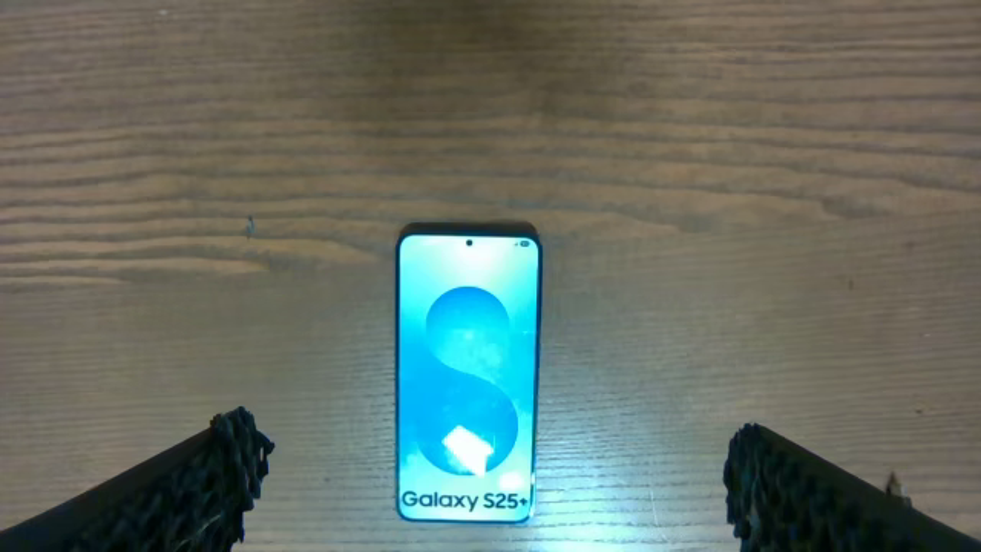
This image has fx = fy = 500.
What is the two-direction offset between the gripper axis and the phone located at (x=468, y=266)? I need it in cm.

left by 1.3cm; down by 3.5cm

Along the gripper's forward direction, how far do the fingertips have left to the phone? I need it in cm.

around 16.1cm

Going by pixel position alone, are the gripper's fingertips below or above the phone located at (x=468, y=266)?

below

